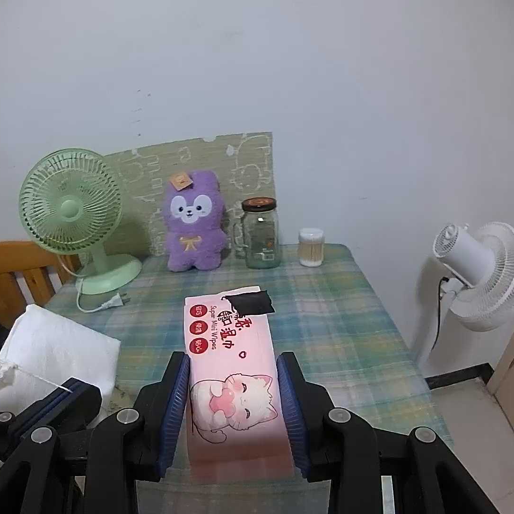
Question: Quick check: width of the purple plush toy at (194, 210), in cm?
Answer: ~12.2 cm

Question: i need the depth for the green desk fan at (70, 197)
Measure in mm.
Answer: ~461 mm

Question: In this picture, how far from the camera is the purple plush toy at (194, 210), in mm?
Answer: ~600 mm

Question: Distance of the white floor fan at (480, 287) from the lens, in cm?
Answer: ~50.6 cm

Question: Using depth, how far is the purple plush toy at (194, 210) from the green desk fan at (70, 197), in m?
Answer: ~0.258 m

